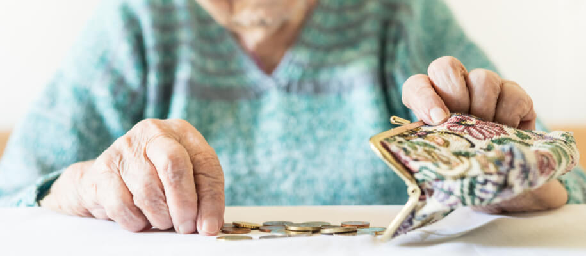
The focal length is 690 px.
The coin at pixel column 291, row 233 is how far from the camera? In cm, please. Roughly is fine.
43 cm
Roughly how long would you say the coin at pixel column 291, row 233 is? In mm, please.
25 mm
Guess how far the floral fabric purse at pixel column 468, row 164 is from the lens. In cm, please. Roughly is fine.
36 cm
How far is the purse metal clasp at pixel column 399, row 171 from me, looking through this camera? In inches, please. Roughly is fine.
14 in
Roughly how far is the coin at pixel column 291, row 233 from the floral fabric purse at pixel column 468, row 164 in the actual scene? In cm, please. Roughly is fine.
13 cm
